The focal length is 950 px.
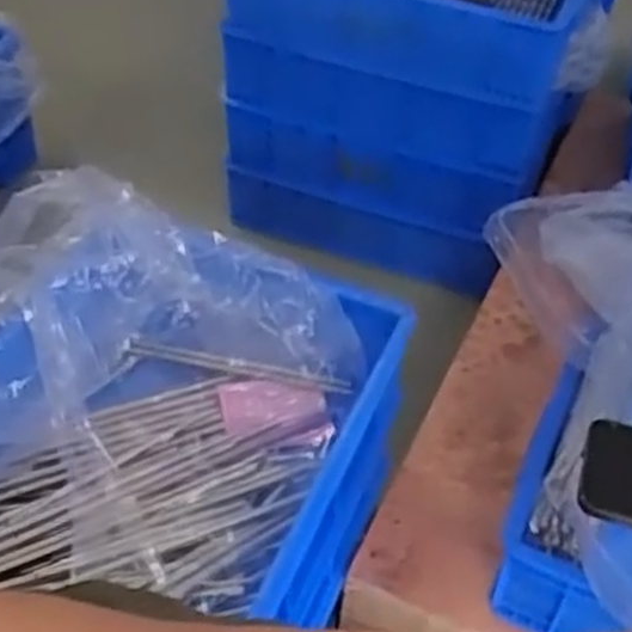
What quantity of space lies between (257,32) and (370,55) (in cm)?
14.1

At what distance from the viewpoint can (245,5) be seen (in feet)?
3.603

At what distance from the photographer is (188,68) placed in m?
1.833

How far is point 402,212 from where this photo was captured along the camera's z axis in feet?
4.012

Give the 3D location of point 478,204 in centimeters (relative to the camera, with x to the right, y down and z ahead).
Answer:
(20.7, -14.2, 118.3)

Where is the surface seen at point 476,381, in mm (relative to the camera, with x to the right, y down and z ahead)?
(178, 71, 1045)

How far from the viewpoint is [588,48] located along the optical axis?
3.520 ft

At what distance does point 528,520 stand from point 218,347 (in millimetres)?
302

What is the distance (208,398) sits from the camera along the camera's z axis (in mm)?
826

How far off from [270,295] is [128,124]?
1.192 meters

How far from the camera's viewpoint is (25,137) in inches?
51.02

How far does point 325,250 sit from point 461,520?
0.526 m

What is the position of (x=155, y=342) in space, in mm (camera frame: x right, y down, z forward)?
(-134, 21, 812)

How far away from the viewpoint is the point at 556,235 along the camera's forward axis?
932mm

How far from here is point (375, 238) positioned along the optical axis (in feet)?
4.219

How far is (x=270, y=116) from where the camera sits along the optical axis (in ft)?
3.918

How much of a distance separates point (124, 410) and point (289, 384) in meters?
0.143
